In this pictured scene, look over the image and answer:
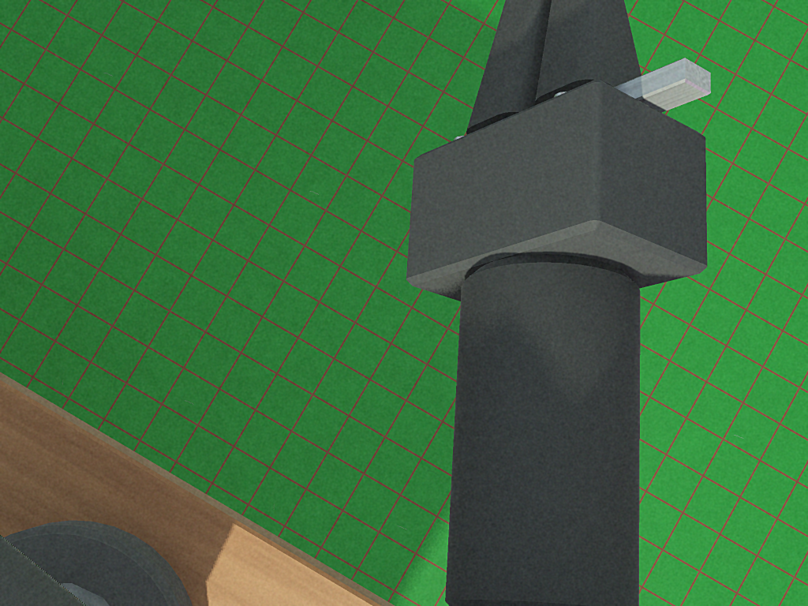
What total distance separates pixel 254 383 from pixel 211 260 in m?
0.17

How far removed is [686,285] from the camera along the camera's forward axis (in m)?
1.53

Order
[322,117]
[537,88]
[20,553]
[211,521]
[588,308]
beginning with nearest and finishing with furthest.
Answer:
1. [588,308]
2. [537,88]
3. [20,553]
4. [211,521]
5. [322,117]

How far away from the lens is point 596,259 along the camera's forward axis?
26.1 cm

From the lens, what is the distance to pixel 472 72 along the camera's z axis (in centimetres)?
156.3

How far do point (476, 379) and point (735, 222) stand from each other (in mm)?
1360

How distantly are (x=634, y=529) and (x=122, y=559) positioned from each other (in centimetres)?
37.9

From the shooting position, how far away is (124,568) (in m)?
0.57

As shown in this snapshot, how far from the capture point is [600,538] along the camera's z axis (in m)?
0.24

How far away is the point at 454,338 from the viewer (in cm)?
152.6

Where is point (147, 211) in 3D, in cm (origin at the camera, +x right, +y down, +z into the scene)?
(-33.9, -12.2, 154.2)

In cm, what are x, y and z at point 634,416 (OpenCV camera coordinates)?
(5.1, 2.5, 25.6)

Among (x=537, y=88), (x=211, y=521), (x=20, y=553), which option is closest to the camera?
(x=537, y=88)

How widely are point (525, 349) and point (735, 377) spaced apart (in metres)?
1.34

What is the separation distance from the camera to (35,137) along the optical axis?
1.55 metres

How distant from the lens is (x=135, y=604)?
56.8cm

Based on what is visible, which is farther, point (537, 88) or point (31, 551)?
point (31, 551)

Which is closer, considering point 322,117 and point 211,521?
point 211,521

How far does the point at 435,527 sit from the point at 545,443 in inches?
50.55

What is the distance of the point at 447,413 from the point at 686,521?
33.8cm

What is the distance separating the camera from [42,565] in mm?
570

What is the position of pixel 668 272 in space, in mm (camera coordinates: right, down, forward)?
(61, -7, 266)
